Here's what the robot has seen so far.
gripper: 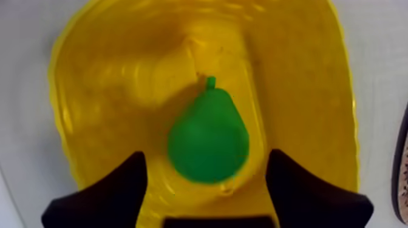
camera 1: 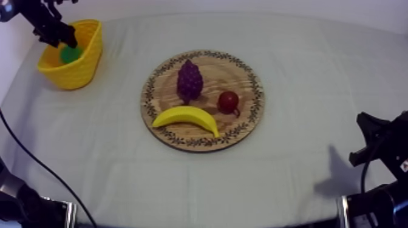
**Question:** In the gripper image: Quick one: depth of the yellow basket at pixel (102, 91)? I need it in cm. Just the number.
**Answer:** 16.6

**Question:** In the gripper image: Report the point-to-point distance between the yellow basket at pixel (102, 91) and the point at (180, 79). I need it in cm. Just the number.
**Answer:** 7.7

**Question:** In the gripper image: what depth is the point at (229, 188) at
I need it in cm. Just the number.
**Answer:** 24.9

